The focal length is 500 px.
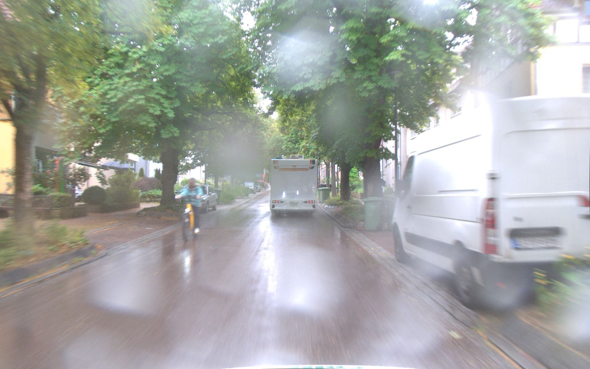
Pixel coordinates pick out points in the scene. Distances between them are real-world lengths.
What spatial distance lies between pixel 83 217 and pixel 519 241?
1848 centimetres

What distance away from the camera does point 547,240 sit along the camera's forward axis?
5.54m

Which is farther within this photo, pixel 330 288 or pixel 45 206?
pixel 45 206

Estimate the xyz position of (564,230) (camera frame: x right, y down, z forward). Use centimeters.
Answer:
(297, 52, 555)

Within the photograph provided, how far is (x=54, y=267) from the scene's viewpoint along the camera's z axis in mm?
8579

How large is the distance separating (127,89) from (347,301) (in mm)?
13254

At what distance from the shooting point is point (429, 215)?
7972 millimetres

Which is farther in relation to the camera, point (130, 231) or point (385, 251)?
point (130, 231)

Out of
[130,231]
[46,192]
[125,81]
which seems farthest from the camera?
[46,192]

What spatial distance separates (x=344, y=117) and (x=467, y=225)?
1486 cm

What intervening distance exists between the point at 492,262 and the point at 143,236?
11.5 meters

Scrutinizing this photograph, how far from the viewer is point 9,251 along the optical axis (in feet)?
26.7

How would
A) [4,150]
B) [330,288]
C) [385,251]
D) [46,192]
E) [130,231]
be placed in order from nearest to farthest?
[330,288] → [385,251] → [130,231] → [46,192] → [4,150]

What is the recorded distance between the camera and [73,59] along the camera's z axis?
10739mm

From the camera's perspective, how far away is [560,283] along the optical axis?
5.30 meters

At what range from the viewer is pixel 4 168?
67.9 feet

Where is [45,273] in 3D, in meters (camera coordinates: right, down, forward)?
(-4.25, 1.46, 8.27)

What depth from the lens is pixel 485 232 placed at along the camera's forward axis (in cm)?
573

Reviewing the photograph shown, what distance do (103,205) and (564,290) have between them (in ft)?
70.7

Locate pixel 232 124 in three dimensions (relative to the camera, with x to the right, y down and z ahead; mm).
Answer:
(-3684, -3004, 27179)

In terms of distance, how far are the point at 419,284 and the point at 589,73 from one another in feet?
42.4

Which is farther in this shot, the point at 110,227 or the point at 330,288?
the point at 110,227

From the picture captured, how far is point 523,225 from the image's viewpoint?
5007mm
